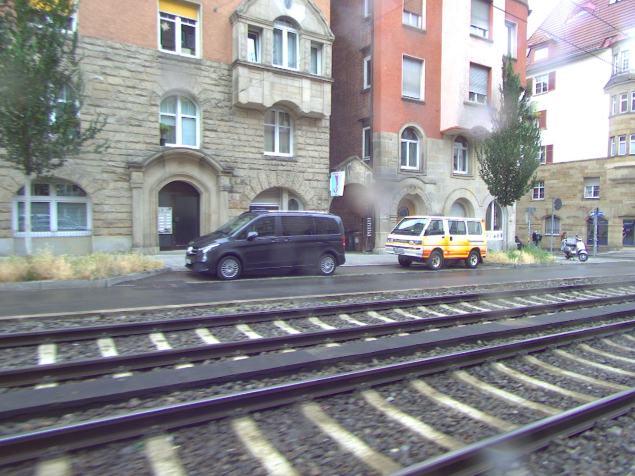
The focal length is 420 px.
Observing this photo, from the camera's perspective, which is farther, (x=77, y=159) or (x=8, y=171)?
(x=77, y=159)

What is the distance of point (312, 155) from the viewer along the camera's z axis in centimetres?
1831

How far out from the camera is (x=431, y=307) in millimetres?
8577

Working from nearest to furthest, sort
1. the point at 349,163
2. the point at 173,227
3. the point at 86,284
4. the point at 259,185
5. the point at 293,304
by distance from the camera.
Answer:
the point at 293,304 < the point at 86,284 < the point at 173,227 < the point at 259,185 < the point at 349,163

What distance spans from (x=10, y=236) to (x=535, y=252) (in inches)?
813

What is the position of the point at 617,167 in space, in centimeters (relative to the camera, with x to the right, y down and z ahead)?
(2442, -555, 3577)

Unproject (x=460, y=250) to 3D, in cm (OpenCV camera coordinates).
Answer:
(555, 47, 1685)

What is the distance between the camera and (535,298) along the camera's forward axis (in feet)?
33.2

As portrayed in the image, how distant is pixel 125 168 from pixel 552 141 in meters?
39.2

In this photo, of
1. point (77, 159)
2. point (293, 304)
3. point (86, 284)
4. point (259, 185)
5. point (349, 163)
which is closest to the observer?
point (293, 304)

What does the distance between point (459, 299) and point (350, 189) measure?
44.3 ft

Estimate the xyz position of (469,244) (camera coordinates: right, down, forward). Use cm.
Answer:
(614, 24, 1749)

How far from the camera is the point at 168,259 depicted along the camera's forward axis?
13428 mm

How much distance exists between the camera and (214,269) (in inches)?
448

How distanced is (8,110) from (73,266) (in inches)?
141

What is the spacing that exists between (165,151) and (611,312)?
13.5 m

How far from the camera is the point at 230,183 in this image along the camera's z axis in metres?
16.3

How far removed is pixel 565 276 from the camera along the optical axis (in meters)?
13.5

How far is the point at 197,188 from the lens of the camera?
52.7 feet

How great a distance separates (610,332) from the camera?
6.90 meters

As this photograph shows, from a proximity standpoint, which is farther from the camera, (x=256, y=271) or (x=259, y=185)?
(x=259, y=185)

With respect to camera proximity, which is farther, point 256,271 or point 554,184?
point 554,184

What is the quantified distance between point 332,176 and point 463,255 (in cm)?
621
